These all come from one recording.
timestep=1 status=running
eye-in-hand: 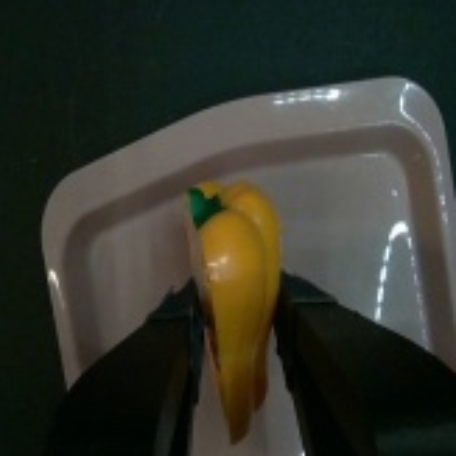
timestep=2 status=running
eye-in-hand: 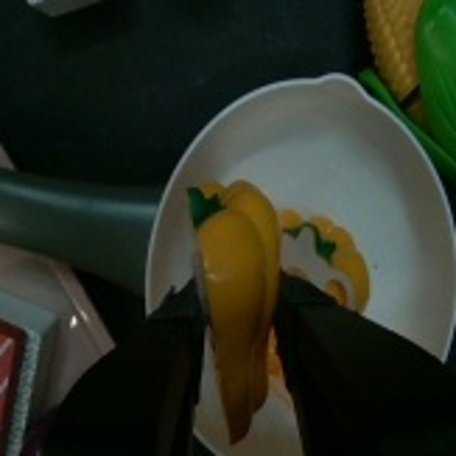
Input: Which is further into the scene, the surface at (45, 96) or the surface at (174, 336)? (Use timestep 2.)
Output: surface at (45, 96)
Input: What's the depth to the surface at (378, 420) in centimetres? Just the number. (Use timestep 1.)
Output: 7.2
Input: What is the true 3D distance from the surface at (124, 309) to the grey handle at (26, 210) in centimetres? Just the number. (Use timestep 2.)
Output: 5.3
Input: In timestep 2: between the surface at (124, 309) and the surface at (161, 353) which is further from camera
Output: surface at (124, 309)
